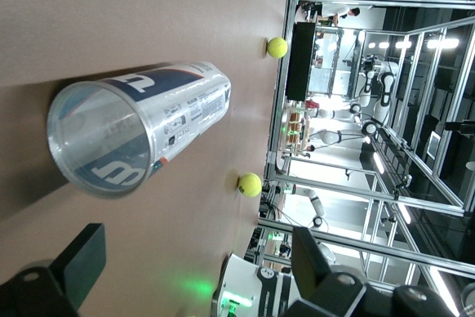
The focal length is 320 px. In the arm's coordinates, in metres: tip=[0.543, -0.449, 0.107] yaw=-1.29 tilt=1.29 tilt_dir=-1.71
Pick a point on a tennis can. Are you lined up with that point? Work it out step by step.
Tennis can: at (139, 125)
Going straight down, the gripper lands at: (28, 201)
Gap right in the picture ≈ 0.052 m
Gap up in the picture ≈ 0.034 m
Picture right, in the arm's axes = (cos(yaw), sin(yaw)) = (cos(-1.29), sin(-1.29)) = (0.277, -0.961)
Picture up, in the arm's axes = (-sin(yaw), cos(yaw)) = (0.961, 0.277)
Move = gap right × picture right + gap up × picture up = 0.052 × (0.277, -0.961) + 0.034 × (0.961, 0.277) = (0.047, -0.041) m
New position = tip + move = (0.543, -0.449) + (0.047, -0.041) = (0.590, -0.490) m
Length of the move = √(0.047² + (-0.041)²) = 0.062 m
Lined up (within 0.02 m)? 0.062 ≥ 0.02, so no
